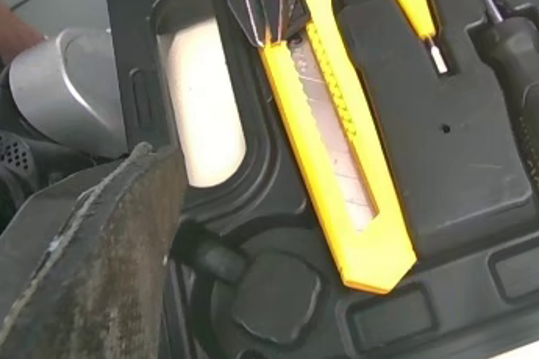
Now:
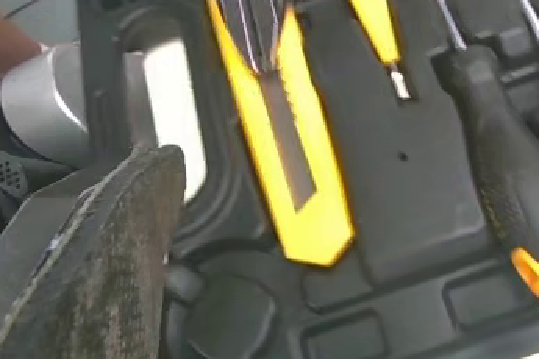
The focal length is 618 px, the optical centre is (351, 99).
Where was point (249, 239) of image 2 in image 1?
[293, 215]
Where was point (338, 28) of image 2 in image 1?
[373, 5]
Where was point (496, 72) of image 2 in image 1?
[536, 44]
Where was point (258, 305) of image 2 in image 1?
[305, 281]
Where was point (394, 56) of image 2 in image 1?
[431, 31]
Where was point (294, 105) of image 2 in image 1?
[331, 81]
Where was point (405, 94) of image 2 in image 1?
[444, 67]
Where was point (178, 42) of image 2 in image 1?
[212, 20]
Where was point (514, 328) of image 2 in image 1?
out of view
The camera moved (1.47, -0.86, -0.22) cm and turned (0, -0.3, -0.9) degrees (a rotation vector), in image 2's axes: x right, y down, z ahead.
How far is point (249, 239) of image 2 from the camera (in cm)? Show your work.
In image 1: (293, 215)
Lens distortion: small
Without the rotation = (293, 215) rotated by (0, 0.3, 0.9) degrees = (294, 214)
Parallax in x = 294 - 249 = 45 px
Pixels from centre = 294 - 351 = -57 px
Depth = (focal length × move right - pixels from centre × move ahead) / parallax = (618 × 1.47 - (-57) × (-0.22)) / 45 = (908.46 - 12.54) / 45 = 895.92 / 45 = 19.9 cm
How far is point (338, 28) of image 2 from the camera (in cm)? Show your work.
In image 1: (373, 5)
Lens distortion: small
Without the rotation = (373, 5) rotated by (0, 0.3, 0.9) degrees = (378, 5)
Parallax in x = 378 - 338 = 40 px
Pixels from centre = 378 - 351 = 27 px
Depth = (focal length × move right - pixels from centre × move ahead) / parallax = (618 × 1.47 - 27 × (-0.22)) / 40 = (908.46 - (-5.94)) / 40 = 914.4 / 40 = 22.9 cm
